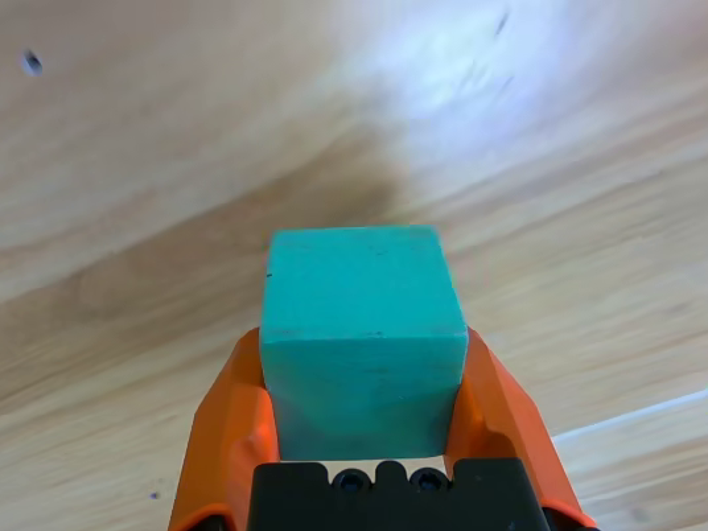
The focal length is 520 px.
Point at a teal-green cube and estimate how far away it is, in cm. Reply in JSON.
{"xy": [365, 334], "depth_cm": 10.1}
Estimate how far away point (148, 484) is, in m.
0.216
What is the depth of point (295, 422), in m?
0.115
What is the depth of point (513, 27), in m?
0.125
